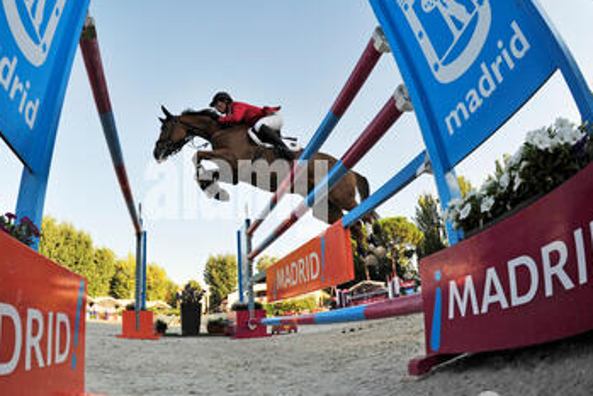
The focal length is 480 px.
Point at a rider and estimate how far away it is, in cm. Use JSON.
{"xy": [254, 119], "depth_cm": 458.0}
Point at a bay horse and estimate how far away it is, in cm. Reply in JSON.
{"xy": [257, 165], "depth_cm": 446.8}
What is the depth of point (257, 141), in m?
4.499
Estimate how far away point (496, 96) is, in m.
1.679
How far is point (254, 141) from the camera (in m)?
4.513
